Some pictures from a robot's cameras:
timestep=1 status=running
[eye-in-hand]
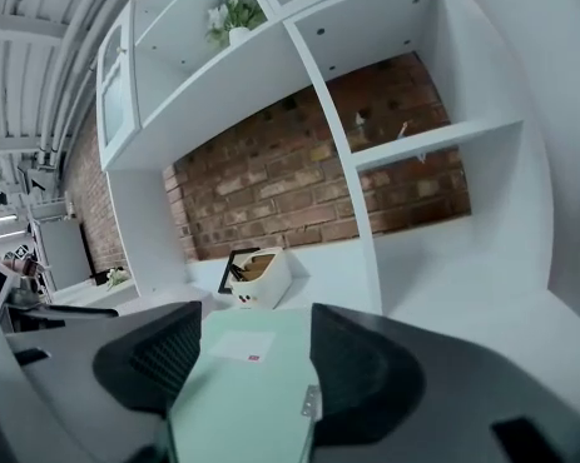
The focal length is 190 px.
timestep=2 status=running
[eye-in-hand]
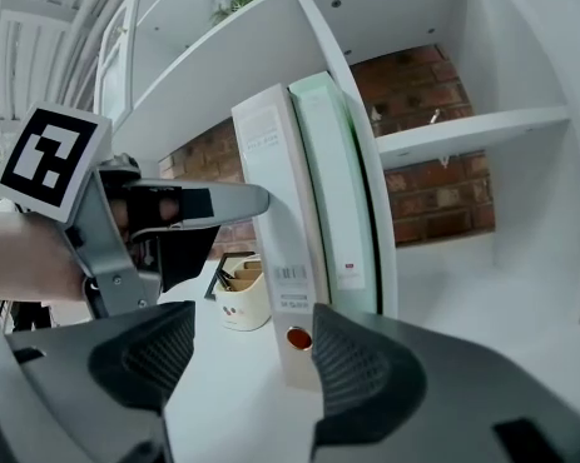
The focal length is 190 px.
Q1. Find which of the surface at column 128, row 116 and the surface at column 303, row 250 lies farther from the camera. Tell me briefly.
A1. I think the surface at column 128, row 116.

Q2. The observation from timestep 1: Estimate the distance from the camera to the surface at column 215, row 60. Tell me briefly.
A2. It's roughly 0.240 m from the lens.

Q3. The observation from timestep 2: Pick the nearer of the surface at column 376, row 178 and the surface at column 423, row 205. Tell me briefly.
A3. The surface at column 376, row 178.

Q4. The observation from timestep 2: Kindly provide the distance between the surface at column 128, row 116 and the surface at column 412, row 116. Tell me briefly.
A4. About 0.671 m.

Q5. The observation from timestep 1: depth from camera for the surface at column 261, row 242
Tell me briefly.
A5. It's roughly 0.654 m from the lens.

